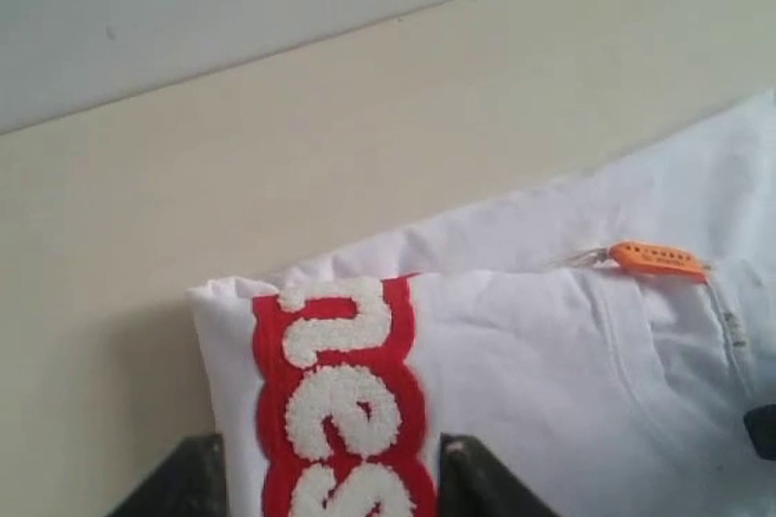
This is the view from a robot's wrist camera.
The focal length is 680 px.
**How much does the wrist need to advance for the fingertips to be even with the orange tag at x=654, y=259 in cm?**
around 20.5 cm

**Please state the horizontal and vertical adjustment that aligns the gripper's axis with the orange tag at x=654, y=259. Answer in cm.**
14.9 cm to the right, then 2.1 cm down

